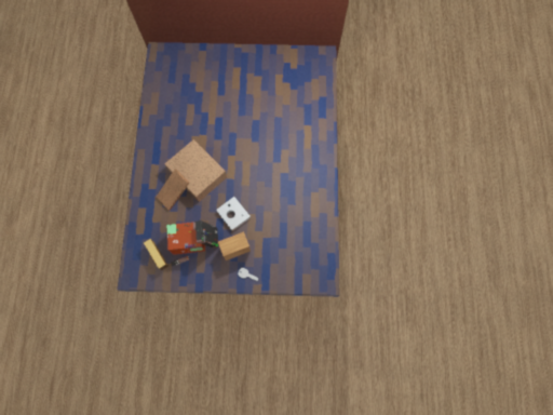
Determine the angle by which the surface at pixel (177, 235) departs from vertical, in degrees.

about 90°

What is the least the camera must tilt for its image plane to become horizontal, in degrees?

about 17°

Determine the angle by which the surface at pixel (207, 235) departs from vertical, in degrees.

about 20°

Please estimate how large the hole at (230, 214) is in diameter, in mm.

about 22 millimeters

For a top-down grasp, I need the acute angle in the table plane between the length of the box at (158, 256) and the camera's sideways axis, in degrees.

about 57°

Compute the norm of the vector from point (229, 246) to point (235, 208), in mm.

about 117 millimeters

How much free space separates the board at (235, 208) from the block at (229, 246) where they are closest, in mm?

about 26 millimeters

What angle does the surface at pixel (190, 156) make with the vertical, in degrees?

about 90°

